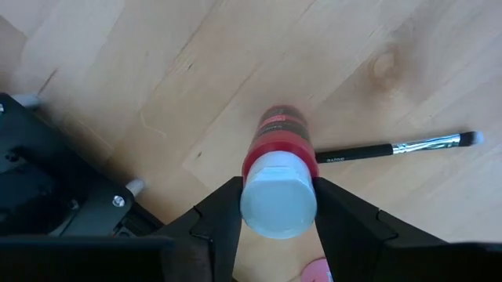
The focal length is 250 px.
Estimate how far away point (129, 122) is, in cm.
19.5
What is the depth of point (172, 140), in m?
0.195
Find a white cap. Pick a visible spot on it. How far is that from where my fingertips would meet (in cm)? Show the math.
Where the fingertips would meet: pixel (276, 187), depth ≈ 11.0 cm
White cap: pixel (278, 198), depth ≈ 8.7 cm
Forward = object depth − fingertip depth = 8.7 − 11.0 = -2.3 cm
Right of the fingertips ≈ -0.2 cm
Down from the fingertips ≈ 0.0 cm
Total distance = √(forward² + right² + down²) = √((-2.3)² + (-0.2)² + 0.0²) = 2.3 cm
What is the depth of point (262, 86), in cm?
17.3
